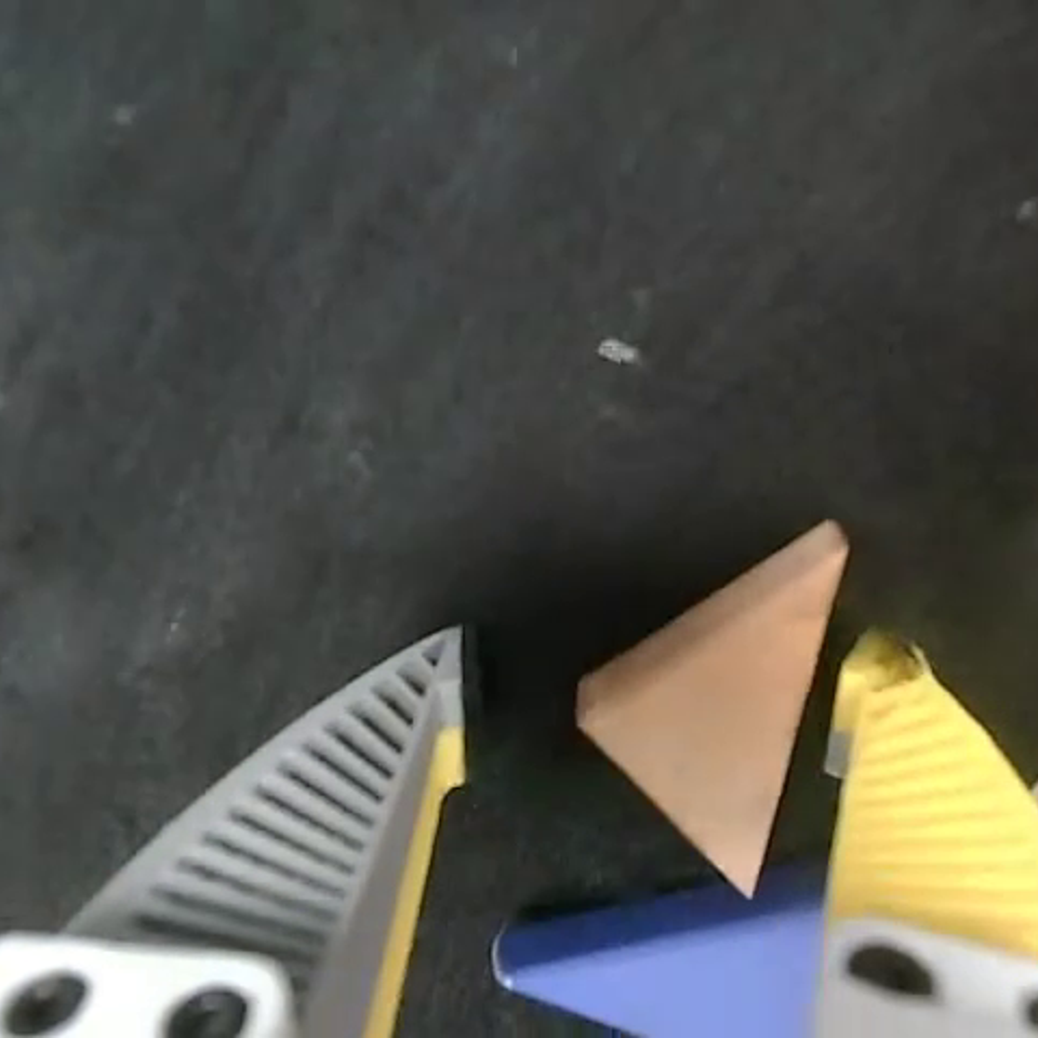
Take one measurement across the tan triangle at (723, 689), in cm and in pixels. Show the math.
Real span: about 2.2 cm
Endpoints: (614, 659), (802, 711)
Span in the image = sqrt((802 - 614)^2 + (711 - 659)^2) = 195 px
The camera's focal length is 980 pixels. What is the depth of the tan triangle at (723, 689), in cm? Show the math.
Depth = focal length * real span / span in the image = 980 * 2.2 / 195 = 11.1 cm
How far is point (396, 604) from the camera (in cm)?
11.2
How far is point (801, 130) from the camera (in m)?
0.093
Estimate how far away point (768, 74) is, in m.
0.091
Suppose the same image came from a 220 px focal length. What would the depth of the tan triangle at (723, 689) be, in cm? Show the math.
Depth = focal length * real span / span in the image = 220 * 2.2 / 195 = 2.5 cm
